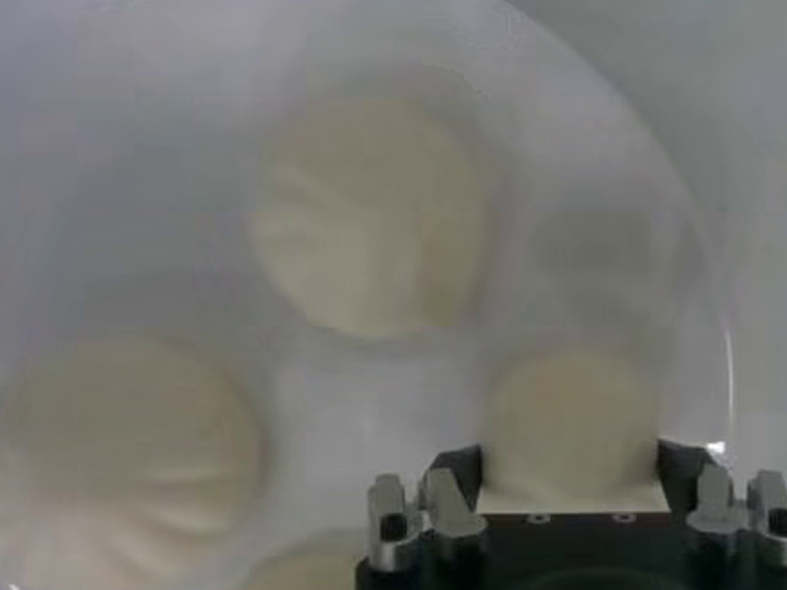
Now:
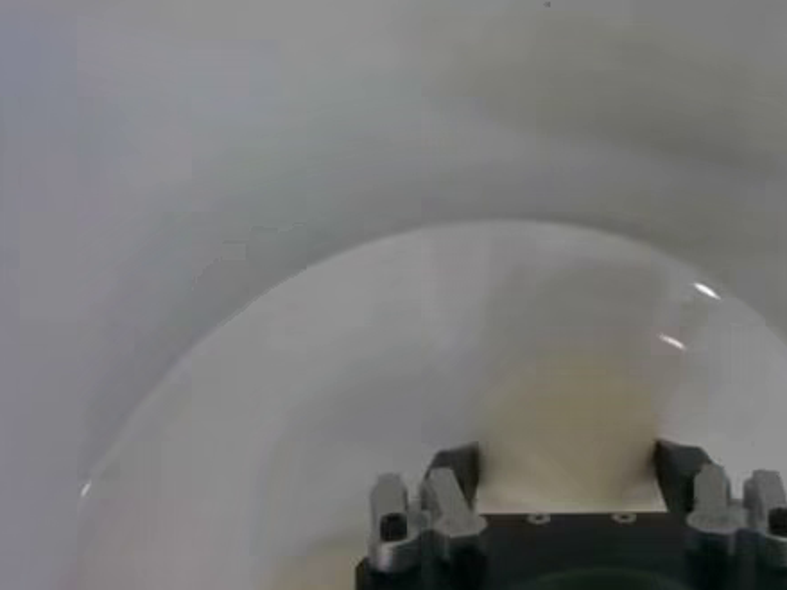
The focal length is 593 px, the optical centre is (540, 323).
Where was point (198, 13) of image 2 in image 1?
out of view
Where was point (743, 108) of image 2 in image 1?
out of view
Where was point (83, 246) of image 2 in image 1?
out of view
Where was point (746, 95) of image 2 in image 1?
out of view
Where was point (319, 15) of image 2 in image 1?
out of view
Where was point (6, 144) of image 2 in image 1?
out of view
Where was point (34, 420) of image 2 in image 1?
out of view
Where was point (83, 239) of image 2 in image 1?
out of view
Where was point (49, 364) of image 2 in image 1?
out of view
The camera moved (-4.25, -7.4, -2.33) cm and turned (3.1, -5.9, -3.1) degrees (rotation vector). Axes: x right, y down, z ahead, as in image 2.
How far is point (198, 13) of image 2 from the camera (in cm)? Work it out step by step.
Same point in image 1: out of view, so can't triangulate
Depth ≈ 20.7 cm
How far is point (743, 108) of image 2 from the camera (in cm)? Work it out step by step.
Same point in image 1: out of view, so can't triangulate
Depth ≈ 24.8 cm
